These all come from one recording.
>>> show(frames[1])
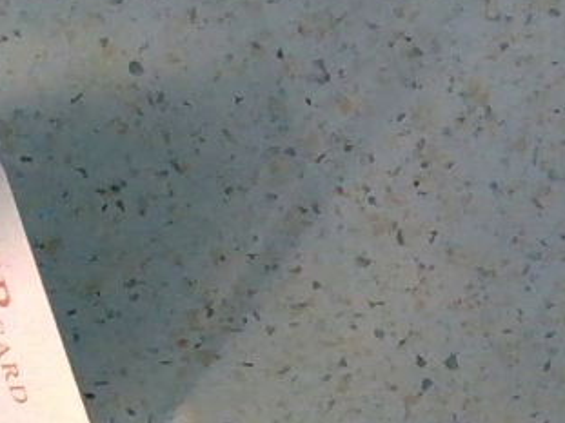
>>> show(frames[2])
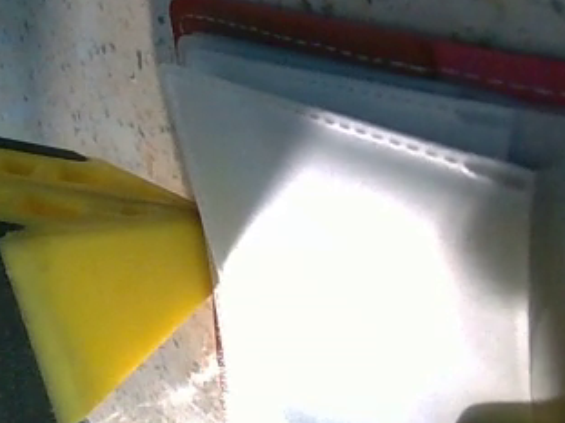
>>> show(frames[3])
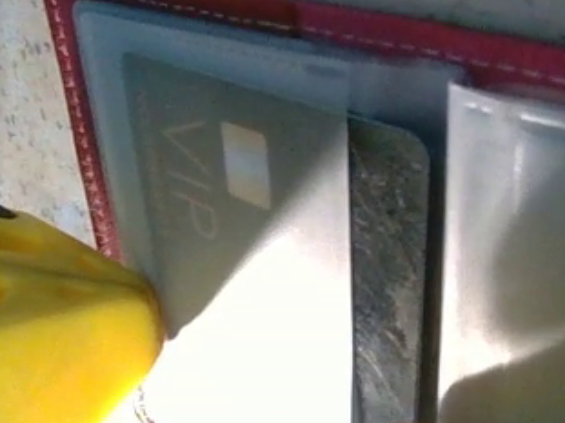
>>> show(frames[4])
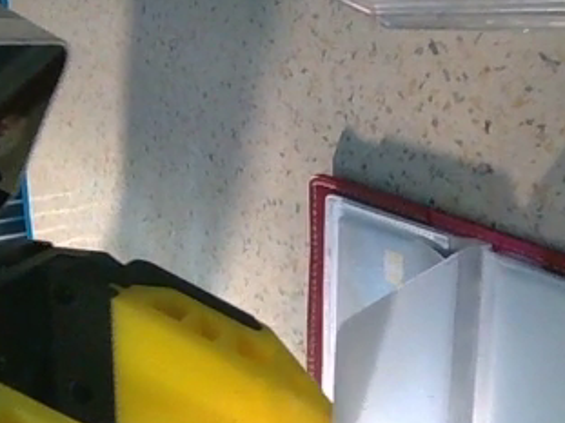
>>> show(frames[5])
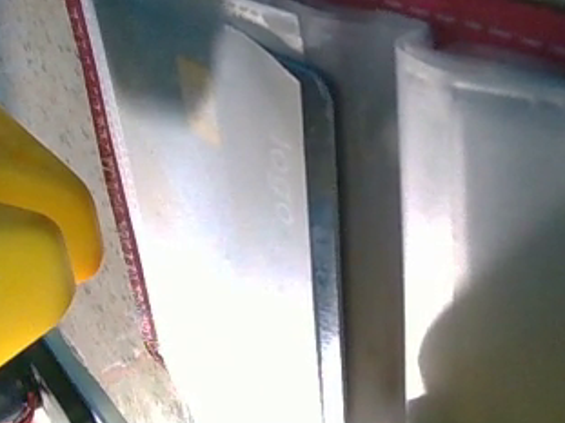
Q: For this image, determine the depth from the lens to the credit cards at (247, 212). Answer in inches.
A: 4in.
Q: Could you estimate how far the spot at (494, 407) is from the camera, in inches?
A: 3in.
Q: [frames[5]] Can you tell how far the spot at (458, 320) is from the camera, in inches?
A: 3in.
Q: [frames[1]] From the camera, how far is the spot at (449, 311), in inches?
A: 7in.
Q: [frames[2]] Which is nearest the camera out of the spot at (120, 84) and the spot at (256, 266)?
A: The spot at (256, 266).
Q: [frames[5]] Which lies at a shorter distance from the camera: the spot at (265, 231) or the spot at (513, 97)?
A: The spot at (513, 97).
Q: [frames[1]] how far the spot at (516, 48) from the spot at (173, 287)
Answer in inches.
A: 4in.
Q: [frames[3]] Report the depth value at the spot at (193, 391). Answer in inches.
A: 6in.
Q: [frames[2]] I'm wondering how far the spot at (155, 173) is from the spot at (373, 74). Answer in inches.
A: 3in.
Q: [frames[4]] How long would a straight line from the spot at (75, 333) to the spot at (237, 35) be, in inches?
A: 6in.
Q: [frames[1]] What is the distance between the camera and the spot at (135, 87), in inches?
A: 6in.
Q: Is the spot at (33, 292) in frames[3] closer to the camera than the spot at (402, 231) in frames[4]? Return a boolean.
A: True
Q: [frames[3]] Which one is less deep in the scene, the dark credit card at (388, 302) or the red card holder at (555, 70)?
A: The red card holder.
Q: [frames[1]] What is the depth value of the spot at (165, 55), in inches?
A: 6in.
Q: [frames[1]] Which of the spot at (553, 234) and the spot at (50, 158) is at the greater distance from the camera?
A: The spot at (553, 234).
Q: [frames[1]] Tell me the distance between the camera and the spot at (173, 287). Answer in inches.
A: 7in.
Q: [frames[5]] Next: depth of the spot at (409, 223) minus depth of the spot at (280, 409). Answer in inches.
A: -2in.
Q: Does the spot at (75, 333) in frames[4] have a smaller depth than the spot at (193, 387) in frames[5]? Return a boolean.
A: False
